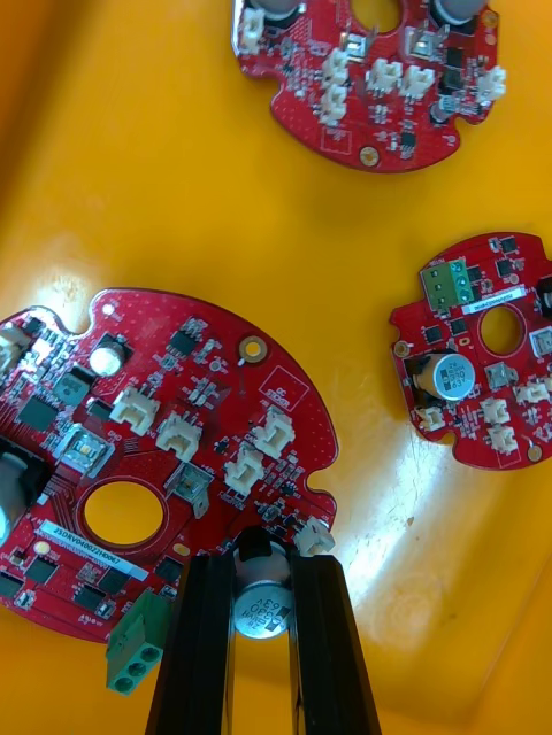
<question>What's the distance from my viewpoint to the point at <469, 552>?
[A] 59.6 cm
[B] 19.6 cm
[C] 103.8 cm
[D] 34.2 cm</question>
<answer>B</answer>
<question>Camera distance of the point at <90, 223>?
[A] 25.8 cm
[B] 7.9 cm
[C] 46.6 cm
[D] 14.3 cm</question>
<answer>D</answer>
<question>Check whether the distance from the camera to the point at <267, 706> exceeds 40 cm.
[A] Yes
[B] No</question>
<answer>B</answer>
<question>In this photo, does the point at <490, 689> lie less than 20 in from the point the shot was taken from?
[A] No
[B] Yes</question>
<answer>B</answer>
